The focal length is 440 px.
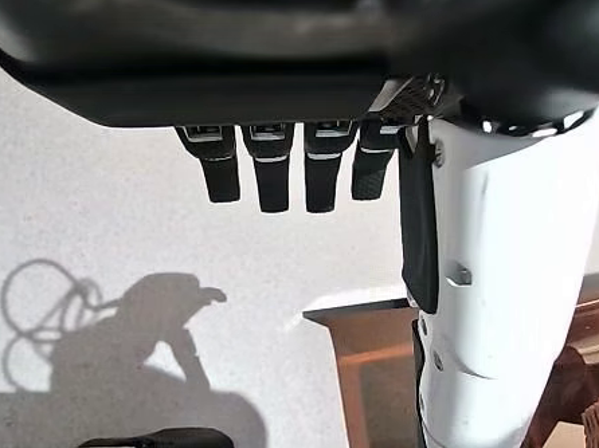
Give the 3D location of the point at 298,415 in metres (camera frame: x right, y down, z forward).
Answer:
(-0.001, 0.254, 0.571)

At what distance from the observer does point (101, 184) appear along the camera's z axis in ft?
2.01

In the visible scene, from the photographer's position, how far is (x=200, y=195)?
2.160ft

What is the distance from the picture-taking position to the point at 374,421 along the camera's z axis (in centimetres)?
59.0

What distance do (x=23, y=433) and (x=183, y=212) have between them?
328 millimetres

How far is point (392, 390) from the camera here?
2.014ft

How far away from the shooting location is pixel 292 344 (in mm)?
609

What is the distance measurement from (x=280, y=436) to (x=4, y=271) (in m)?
0.40

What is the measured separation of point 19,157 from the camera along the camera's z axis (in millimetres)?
588

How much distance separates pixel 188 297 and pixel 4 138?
1.080ft

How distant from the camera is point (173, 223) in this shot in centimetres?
62.6

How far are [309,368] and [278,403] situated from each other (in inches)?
2.50

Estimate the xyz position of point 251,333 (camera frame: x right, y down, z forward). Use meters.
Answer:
(-0.066, 0.152, 0.598)

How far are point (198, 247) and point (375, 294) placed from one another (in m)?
0.28

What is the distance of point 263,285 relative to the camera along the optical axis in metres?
0.63

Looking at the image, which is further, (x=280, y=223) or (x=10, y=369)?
(x=280, y=223)

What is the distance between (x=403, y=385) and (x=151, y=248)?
406 mm

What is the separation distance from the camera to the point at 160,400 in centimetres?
52.8

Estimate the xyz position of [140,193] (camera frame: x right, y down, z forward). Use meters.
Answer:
(-0.229, -0.043, 0.626)
